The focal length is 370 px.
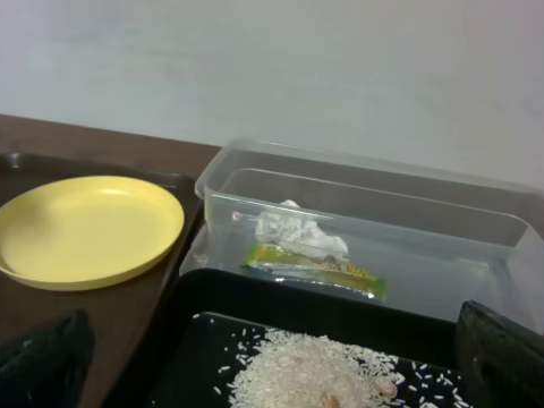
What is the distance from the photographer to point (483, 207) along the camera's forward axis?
0.37 meters

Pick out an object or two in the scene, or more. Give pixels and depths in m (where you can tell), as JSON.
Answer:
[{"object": "wrapper", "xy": [321, 269], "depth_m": 0.339}, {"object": "yellow plate", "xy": [83, 230], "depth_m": 0.376}, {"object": "clear tub", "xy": [474, 244]}, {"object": "rice", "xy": [315, 368], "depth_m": 0.274}]

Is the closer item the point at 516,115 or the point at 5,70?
the point at 516,115

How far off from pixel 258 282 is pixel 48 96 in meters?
0.55

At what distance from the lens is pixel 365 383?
26.8 centimetres

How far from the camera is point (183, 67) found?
56.2cm

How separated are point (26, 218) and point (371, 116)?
470 millimetres

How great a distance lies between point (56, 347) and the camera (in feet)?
0.26

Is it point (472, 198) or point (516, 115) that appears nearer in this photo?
point (472, 198)

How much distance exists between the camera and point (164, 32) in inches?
21.24

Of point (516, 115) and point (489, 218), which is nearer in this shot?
point (489, 218)

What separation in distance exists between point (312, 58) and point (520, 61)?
282 millimetres

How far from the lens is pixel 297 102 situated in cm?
56.6

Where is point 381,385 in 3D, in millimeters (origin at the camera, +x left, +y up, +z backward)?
(-79, -132, -267)

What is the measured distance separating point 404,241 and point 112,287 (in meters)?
0.28

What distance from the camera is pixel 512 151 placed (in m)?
0.56

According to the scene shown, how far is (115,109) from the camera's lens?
609 mm

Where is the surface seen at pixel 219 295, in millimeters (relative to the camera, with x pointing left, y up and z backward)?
(43, -75, -300)
